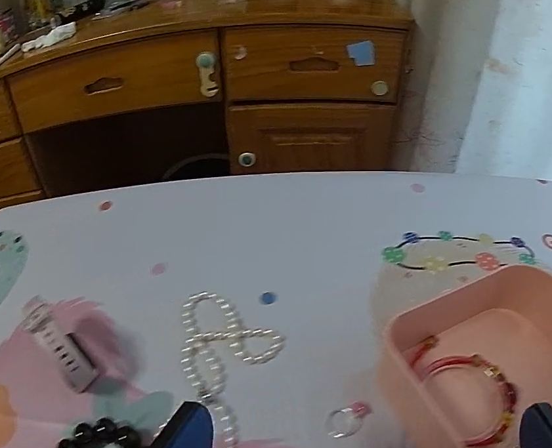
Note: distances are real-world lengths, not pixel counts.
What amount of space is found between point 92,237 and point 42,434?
17.5cm

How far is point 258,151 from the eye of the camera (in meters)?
0.84

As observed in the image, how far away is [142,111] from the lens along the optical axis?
776 millimetres

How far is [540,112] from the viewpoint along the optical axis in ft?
1.25

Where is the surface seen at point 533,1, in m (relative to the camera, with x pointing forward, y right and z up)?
(0.311, 0.242, 0.248)

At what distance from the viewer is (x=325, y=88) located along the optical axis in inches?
29.14

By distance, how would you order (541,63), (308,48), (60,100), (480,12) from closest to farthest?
1. (541,63)
2. (480,12)
3. (308,48)
4. (60,100)

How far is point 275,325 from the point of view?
0.25 metres

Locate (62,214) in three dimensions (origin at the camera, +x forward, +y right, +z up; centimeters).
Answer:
(36.4, -21.5, 1.9)

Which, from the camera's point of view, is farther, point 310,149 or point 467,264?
point 310,149

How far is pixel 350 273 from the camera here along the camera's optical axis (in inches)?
11.08

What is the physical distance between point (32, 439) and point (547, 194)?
49.4 cm

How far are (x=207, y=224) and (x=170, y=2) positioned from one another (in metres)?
0.76

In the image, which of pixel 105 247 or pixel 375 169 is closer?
pixel 105 247

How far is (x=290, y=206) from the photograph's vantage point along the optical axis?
34.1cm

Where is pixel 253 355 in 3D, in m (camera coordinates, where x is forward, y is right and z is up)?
(0.237, -0.015, -0.079)

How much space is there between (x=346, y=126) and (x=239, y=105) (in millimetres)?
217

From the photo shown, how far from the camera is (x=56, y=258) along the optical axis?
1.041ft

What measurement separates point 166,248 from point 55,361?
0.14 meters

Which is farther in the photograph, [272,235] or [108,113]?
[108,113]

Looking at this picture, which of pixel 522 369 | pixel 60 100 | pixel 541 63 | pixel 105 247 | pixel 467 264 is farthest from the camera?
pixel 60 100

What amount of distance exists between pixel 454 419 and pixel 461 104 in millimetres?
460

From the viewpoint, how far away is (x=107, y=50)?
2.247 ft
